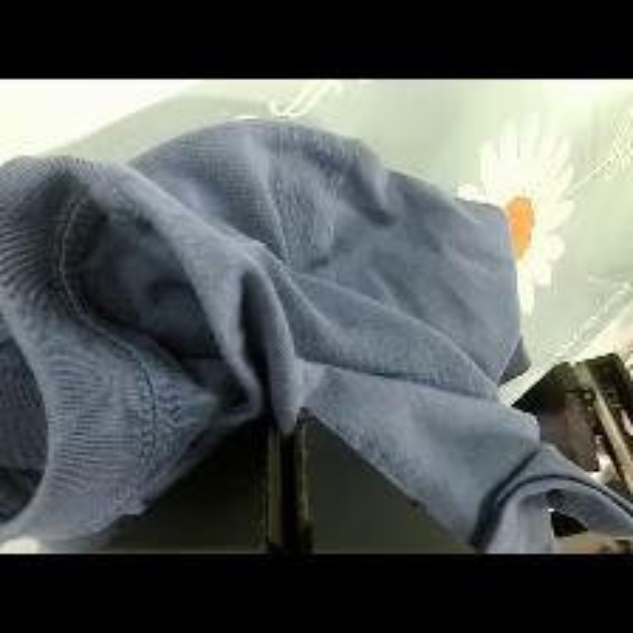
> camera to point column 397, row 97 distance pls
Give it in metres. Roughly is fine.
0.27m
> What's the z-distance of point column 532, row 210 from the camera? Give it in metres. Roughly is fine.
0.37m
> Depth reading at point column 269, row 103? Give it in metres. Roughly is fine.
0.23m
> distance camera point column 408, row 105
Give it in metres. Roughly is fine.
0.27m
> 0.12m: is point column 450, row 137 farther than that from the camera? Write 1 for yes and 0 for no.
1
